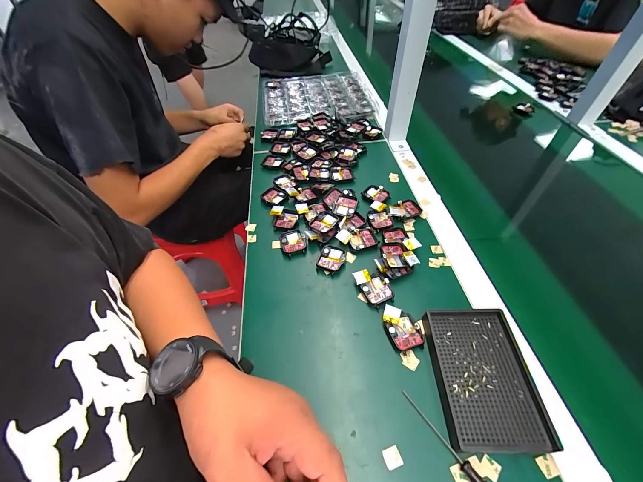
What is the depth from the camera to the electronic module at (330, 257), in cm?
41.0
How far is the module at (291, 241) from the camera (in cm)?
43.3
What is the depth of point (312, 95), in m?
0.735
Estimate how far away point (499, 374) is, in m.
0.287
